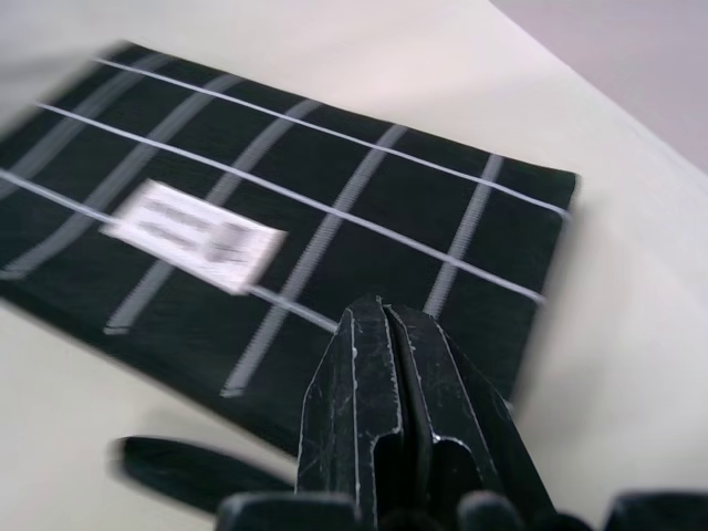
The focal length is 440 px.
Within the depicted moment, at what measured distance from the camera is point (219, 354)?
12.6cm

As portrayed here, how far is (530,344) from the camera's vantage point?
14.6 cm

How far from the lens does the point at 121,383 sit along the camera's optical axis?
13.5 centimetres

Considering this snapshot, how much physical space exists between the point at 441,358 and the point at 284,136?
0.127m

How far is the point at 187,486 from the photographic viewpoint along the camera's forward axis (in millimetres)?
115

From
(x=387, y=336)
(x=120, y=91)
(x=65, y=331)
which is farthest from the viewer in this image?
(x=120, y=91)

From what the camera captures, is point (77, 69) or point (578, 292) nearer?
point (578, 292)

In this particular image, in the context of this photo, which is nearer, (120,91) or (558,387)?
(558,387)

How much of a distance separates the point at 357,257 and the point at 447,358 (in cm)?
7.5

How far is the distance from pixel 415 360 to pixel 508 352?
0.073 meters

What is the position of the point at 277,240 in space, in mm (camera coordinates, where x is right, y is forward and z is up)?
(-24, 145, 8)

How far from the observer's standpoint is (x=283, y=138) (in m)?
0.171

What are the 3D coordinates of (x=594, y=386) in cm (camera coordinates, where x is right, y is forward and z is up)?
(7.9, 13.9, -3.9)

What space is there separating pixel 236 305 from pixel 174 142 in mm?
78

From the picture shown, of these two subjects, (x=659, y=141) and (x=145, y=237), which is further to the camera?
(x=659, y=141)

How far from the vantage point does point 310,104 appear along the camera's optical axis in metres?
0.187

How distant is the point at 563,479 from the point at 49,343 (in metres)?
0.165

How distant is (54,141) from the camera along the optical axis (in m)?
0.171

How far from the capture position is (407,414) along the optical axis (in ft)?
0.203

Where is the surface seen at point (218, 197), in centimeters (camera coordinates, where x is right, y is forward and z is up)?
(-4.6, 15.4, 2.4)

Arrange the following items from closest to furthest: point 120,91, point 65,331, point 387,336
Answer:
point 387,336 < point 65,331 < point 120,91

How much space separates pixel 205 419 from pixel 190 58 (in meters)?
0.181

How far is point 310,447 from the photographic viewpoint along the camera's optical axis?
63 millimetres
